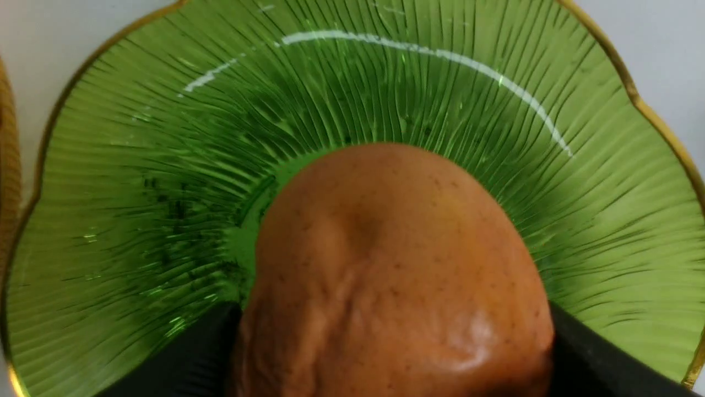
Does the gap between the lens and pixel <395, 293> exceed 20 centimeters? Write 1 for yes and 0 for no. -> 0
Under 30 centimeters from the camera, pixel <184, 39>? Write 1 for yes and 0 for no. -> 1
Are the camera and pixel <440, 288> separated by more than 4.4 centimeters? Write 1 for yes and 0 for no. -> 1
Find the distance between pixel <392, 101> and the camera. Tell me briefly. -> The distance from the camera to pixel <392, 101> is 22.4 centimeters.
